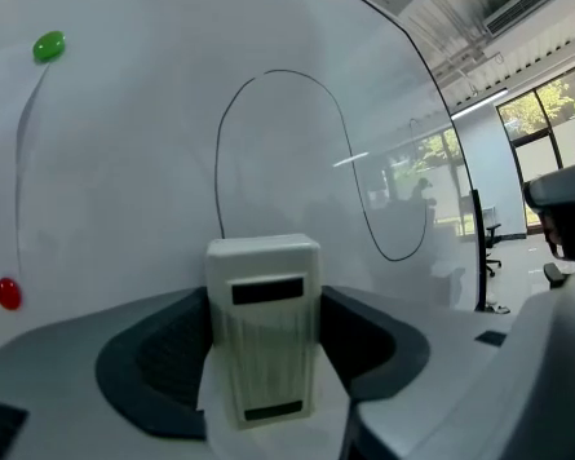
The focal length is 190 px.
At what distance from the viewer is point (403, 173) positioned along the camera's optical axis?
25.9 cm

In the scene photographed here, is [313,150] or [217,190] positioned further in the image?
[313,150]

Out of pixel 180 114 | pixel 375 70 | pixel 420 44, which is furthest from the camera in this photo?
pixel 420 44

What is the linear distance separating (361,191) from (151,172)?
7.60 inches

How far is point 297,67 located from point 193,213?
0.195m

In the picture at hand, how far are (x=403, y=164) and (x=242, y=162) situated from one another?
9.80 inches

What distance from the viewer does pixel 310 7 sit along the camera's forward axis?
204 mm

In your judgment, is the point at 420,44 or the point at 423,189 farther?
the point at 420,44

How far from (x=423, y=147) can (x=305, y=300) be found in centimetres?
37.9

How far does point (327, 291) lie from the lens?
95 mm

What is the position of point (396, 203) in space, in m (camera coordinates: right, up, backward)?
(0.140, 0.030, -0.239)

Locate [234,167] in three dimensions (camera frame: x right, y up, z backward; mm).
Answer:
(-38, 45, -132)

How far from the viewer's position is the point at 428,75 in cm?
44.3

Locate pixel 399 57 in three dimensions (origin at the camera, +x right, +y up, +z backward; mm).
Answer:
(308, 419, -350)

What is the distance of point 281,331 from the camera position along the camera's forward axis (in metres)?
0.093

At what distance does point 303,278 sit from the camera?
0.301ft

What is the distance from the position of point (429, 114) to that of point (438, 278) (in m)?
0.370

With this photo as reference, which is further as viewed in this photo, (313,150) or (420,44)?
(420,44)

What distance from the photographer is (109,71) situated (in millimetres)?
79

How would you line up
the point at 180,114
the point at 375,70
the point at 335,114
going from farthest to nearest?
the point at 375,70 > the point at 335,114 > the point at 180,114

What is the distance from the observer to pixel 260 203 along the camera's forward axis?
0.141 metres

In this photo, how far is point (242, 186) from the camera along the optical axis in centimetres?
13.5

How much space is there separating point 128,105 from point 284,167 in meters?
0.130
